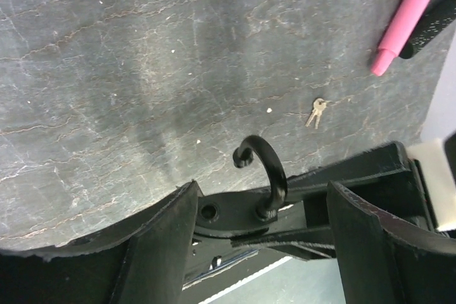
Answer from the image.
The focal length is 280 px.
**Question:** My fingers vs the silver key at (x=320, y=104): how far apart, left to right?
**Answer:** 8.1cm right.

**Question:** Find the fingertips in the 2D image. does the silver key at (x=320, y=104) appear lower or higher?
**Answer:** Higher.

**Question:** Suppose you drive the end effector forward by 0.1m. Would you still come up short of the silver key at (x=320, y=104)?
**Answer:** Yes.

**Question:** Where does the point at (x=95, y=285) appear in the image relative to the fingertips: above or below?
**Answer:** Below.

